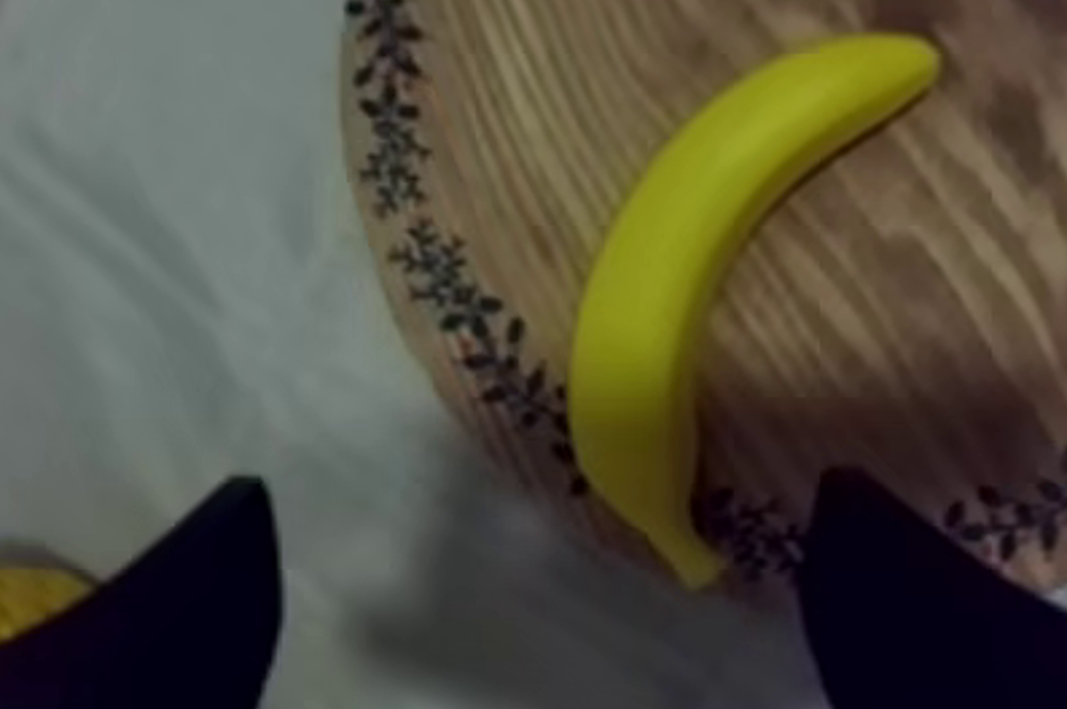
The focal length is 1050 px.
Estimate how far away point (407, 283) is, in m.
0.333
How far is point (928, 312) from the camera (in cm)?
27.7
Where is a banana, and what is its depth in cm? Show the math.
Pixel: (692, 275)
Endpoints: (615, 513), (821, 43)
Size in the image = sqrt((821 - 615)^2 + (513 - 43)^2) = 513 px
Actual size: about 14.4 cm
Distance = focal length * actual size / size in the image = 1050 * 14.4 / 513 = 29.5 cm
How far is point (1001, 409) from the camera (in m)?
0.268
